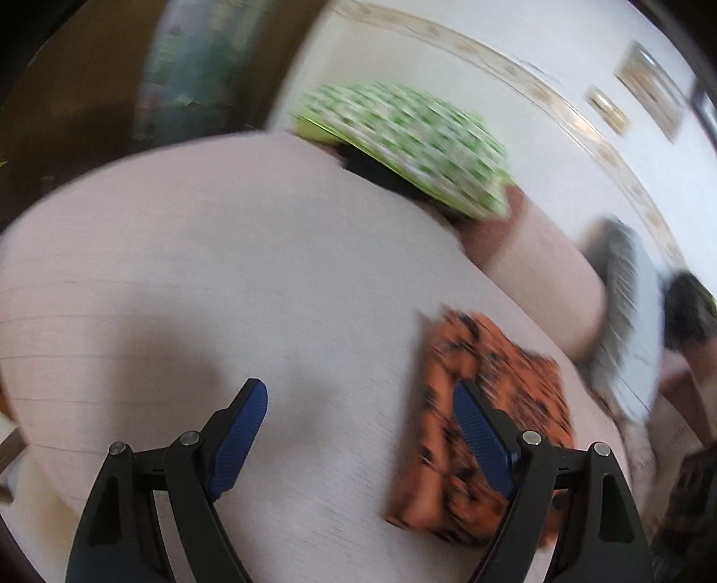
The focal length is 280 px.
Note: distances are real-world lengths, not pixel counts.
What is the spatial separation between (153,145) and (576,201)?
1.24m

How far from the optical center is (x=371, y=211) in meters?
0.47

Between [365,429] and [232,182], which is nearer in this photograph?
[365,429]

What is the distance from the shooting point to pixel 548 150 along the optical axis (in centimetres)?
53.9

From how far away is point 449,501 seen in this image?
0.16m

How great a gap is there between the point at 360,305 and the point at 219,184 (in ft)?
0.87

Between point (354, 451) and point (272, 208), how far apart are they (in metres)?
0.31

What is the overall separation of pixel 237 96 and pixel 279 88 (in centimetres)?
16.7

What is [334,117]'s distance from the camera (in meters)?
0.45

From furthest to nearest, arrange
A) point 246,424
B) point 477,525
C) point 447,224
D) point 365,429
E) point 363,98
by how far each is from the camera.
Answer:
point 447,224
point 363,98
point 365,429
point 477,525
point 246,424

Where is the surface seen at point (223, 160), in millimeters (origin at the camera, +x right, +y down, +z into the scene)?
(-228, -247, 375)

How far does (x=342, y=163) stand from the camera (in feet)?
1.77

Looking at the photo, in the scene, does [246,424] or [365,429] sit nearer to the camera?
[246,424]

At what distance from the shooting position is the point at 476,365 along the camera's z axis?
253 mm

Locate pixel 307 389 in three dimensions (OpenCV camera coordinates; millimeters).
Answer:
(-40, 65, 209)

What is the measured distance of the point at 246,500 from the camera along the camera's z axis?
132mm

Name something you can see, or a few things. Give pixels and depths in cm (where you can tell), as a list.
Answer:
- grey pillow (628, 323)
- garment (438, 441): 19.7 cm
- pink bolster (538, 278): 52.4 cm

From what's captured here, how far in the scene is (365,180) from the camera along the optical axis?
0.56 metres
